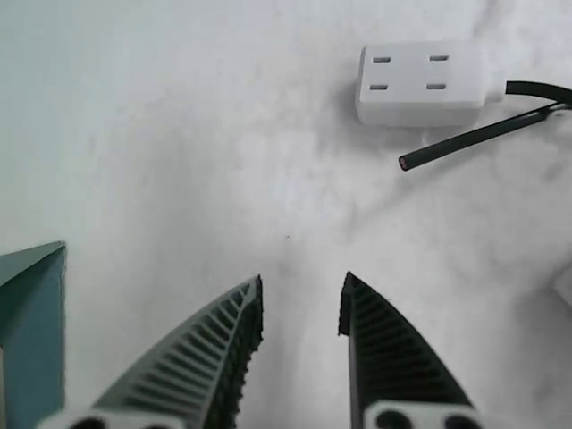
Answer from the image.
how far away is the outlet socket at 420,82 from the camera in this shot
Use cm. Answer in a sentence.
The outlet socket at 420,82 sits 15.4 cm from the camera.
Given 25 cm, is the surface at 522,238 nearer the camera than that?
yes
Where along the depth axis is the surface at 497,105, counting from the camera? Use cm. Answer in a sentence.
The surface at 497,105 lies at roughly 16.2 cm from the camera.
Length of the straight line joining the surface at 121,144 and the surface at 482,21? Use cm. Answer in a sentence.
The real-world distance between the surface at 121,144 and the surface at 482,21 is approximately 18.1 cm.
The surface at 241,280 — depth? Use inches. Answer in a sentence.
The z-distance from the camera to the surface at 241,280 is 7.1 in.
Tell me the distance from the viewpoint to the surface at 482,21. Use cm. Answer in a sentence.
The camera sees the surface at 482,21 at a depth of 17.0 cm.
